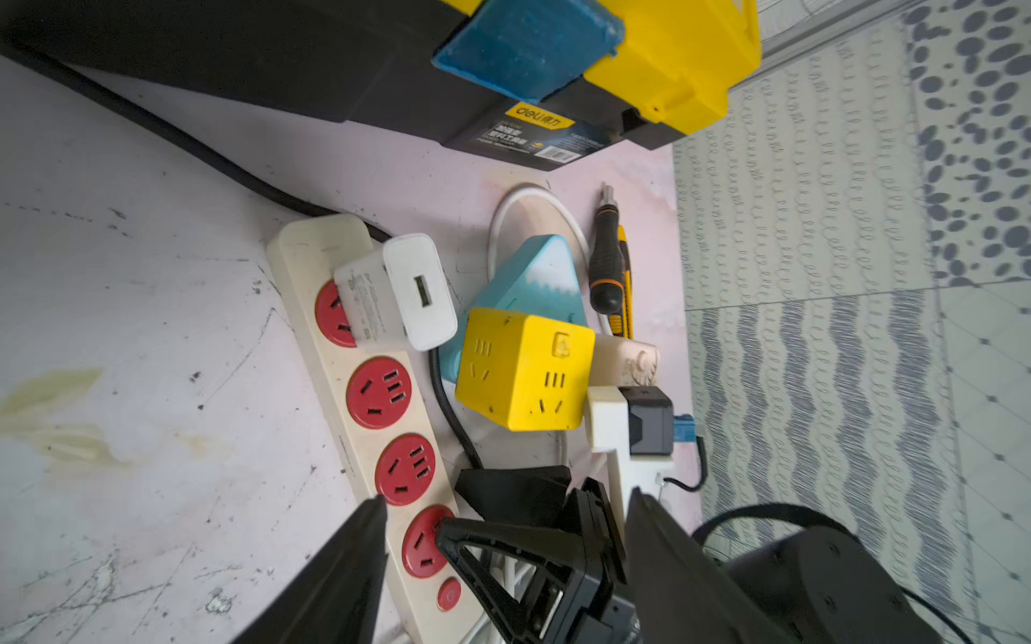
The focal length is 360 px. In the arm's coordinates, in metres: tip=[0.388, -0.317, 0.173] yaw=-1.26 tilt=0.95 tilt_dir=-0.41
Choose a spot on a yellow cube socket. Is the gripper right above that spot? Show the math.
Yellow cube socket: at (524, 371)
Spot straight below the gripper: (328, 449)
Error right in the image ≈ 0.069 m
Error up in the image ≈ 0.040 m
Image right, in the arm's axes = (cos(yaw), sin(yaw)) = (cos(-1.26), sin(-1.26)) = (0.306, -0.952)
Image up, in the arm's axes = (-sin(yaw), cos(yaw)) = (0.952, 0.306)
Move = error right × image right + error up × image up = 0.069 × (0.306, -0.952) + 0.040 × (0.952, 0.306) = (0.059, -0.053) m
Target = tip + move = (0.388, -0.317) + (0.059, -0.053) = (0.447, -0.370) m
Length of the move = √(0.059² + (-0.053)²) = 0.079 m
Lined up (within 0.02 m)? 0.079 ≥ 0.02, so no
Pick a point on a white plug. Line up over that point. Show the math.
White plug: at (401, 290)
Spot straight below the gripper: (328, 449)
Error right in the image ≈ -0.004 m
Error up in the image ≈ 0.070 m
Image right, in the arm's axes = (cos(yaw), sin(yaw)) = (cos(-1.26), sin(-1.26)) = (0.306, -0.952)
Image up, in the arm's axes = (-sin(yaw), cos(yaw)) = (0.952, 0.306)
Move = error right × image right + error up × image up = -0.004 × (0.306, -0.952) + 0.070 × (0.952, 0.306) = (0.065, 0.025) m
Target = tip + move = (0.388, -0.317) + (0.065, 0.025) = (0.453, -0.292) m
Length of the move = √(0.065² + 0.025²) = 0.070 m
Lined up before the move (within 0.02 m)? 0.070 ≥ 0.02, so no
